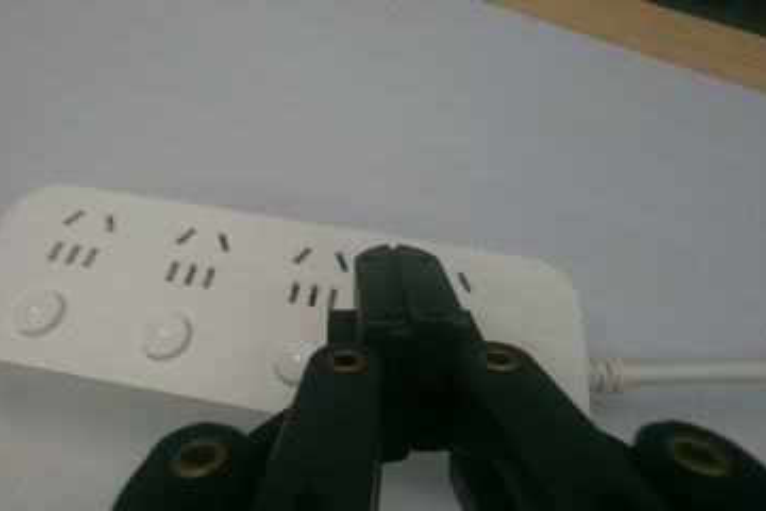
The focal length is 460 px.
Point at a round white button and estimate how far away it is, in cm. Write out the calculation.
Position in the image: (39, 309)
Endpoints: (13, 314), (62, 314)
Span in pixels = 62 − 13 = 49 px
Physical span ≈ 1.5 cm
Depth = focal length × physical span / span in pixels = 460 × 1.5 / 49 = 14.1 cm
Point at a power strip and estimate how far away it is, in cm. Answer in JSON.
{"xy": [158, 297], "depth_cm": 14.9}
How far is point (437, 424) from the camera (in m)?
0.081
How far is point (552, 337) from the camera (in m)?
0.145
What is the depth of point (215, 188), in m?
0.211
